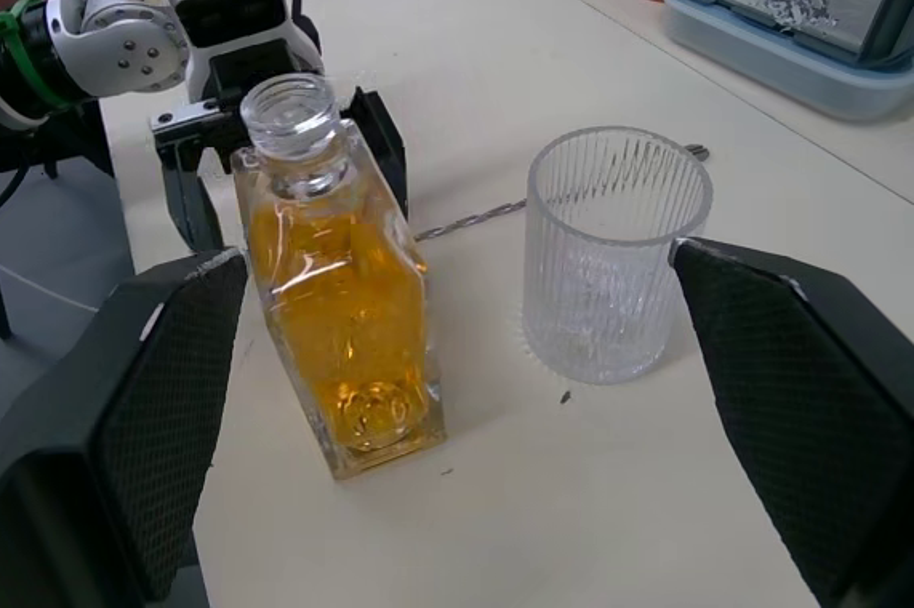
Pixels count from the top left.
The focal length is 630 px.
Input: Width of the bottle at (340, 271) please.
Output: Roughly 5.1 centimetres.
